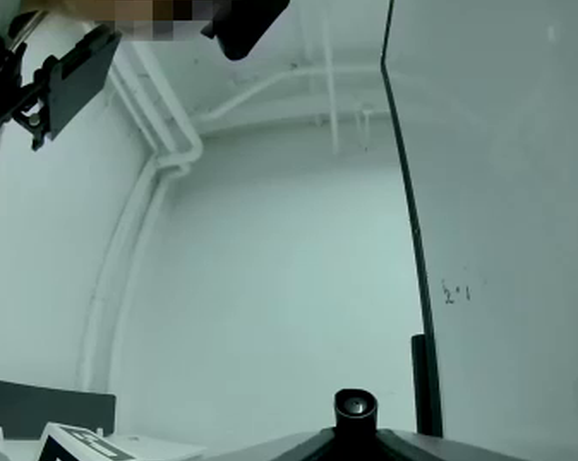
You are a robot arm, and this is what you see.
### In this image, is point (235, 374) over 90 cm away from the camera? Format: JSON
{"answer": true}

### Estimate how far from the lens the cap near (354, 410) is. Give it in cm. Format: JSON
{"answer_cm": 8.2}

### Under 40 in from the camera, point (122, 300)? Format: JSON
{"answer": false}

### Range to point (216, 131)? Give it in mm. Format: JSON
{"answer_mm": 2781}

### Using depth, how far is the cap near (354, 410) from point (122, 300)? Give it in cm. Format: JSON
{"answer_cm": 215.3}

